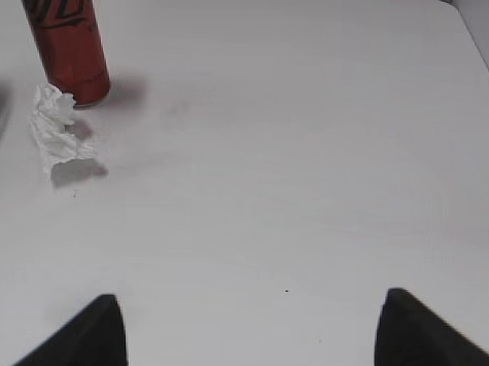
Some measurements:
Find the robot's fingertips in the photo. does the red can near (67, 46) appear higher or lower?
higher
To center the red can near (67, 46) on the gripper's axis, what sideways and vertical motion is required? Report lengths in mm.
151 mm left, then 35 mm up
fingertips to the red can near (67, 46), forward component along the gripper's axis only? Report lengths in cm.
35.8 cm
